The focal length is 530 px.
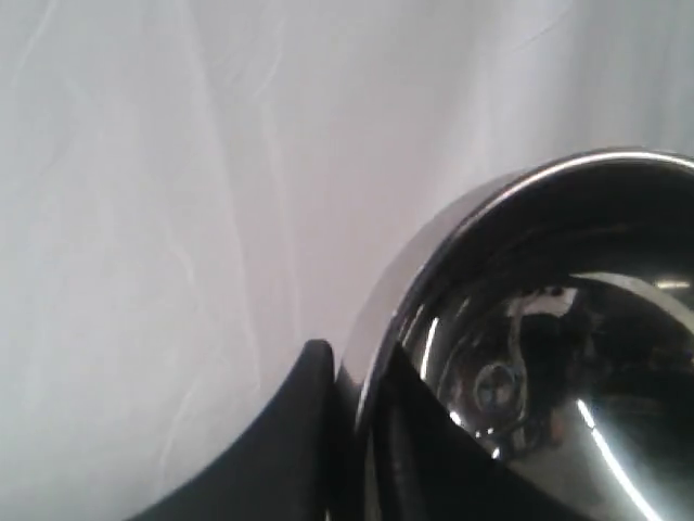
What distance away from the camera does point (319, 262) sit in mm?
495

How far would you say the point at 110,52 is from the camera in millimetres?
390

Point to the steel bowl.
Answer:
(521, 325)

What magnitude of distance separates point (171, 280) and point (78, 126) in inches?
5.56

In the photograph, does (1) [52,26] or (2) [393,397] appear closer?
(2) [393,397]

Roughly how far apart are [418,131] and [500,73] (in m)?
0.081

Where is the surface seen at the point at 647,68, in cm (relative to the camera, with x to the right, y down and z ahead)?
(25.6, -14.1, 45.5)

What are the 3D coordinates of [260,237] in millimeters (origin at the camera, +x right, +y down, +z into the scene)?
(-74, 1, 468)

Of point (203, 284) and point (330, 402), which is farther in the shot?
point (203, 284)

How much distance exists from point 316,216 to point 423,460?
0.406 metres

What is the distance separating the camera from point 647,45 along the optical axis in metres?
0.450

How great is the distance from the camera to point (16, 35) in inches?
14.67

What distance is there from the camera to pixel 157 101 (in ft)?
1.332

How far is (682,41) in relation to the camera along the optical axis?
17.77 inches

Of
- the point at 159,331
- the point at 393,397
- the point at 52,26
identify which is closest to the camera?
the point at 393,397

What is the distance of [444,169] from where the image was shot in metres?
0.473

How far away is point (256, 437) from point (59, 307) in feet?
1.359

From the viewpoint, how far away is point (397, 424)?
8.2cm
